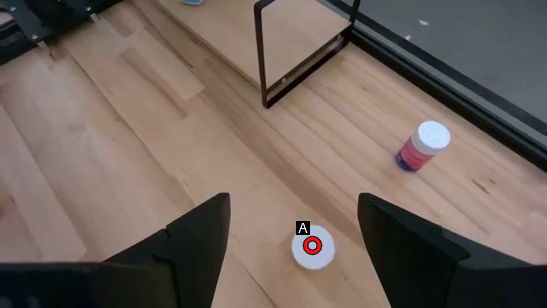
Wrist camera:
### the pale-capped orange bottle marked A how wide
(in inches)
1.8

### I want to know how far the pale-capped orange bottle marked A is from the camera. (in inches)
11.5

